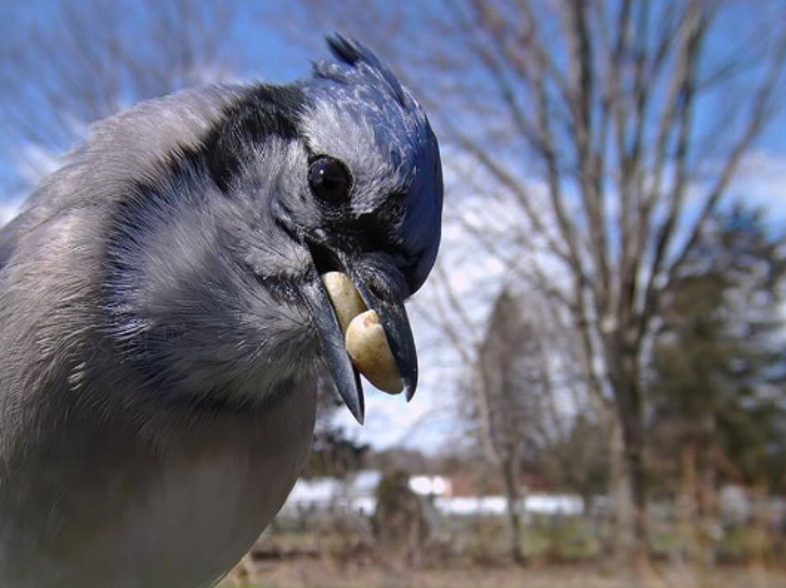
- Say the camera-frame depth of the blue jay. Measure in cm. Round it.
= 29
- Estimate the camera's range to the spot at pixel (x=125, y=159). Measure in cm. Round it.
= 30
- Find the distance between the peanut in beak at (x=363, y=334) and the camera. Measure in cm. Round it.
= 26
